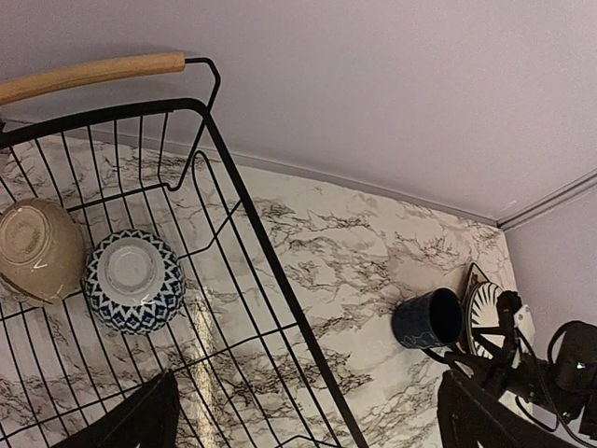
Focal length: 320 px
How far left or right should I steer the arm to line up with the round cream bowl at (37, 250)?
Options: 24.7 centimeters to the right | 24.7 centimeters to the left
24.7 centimeters to the left
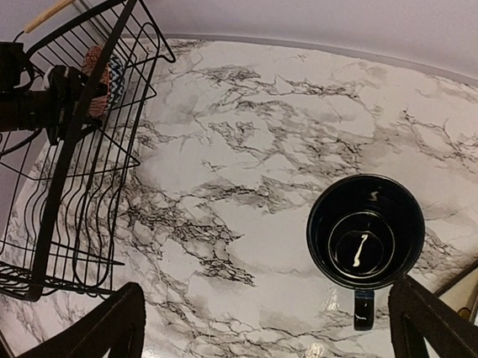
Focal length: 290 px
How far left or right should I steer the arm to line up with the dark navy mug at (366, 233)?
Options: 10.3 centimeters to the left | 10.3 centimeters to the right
10.3 centimeters to the right
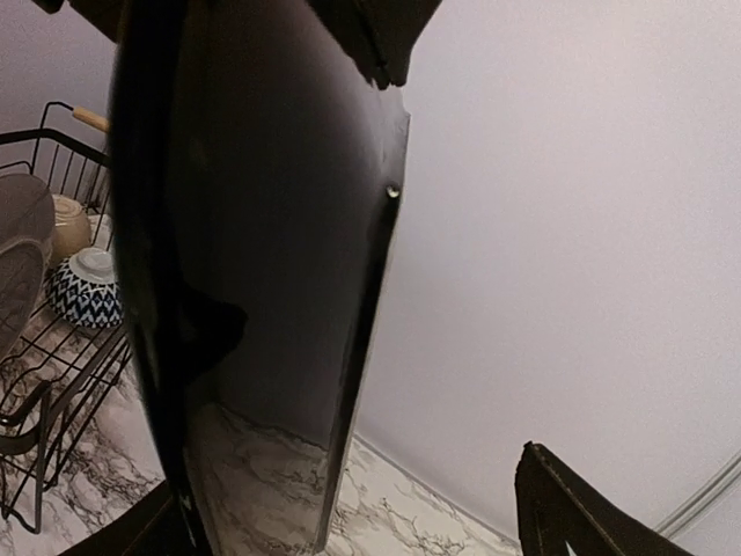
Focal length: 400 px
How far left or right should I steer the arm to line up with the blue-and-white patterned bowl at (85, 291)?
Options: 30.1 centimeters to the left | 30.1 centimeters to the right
30.1 centimeters to the left
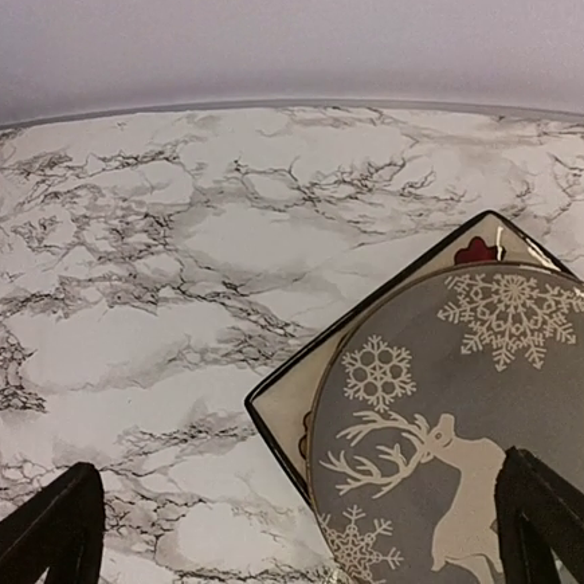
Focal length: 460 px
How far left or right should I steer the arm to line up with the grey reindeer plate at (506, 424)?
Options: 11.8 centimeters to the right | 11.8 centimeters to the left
11.8 centimeters to the right
